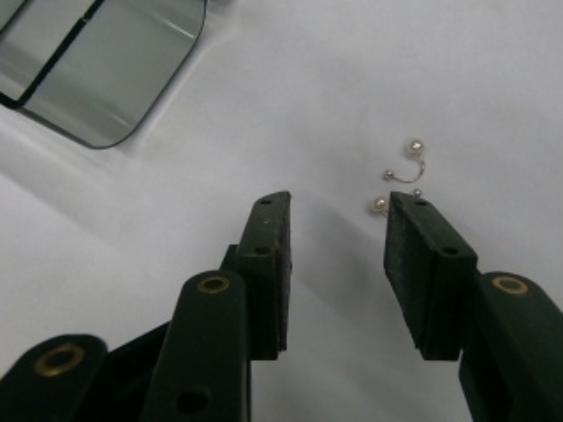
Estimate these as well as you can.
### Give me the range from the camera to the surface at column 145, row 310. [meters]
It's about 0.125 meters away.

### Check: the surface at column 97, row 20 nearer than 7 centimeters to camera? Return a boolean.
false

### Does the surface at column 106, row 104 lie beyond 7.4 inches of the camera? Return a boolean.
false

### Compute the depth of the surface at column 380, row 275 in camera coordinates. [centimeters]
12.1 centimeters, roughly.

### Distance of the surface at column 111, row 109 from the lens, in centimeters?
The surface at column 111, row 109 sits about 13.4 centimeters away.

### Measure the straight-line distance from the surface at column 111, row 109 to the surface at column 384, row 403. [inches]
It's about 5.2 inches.

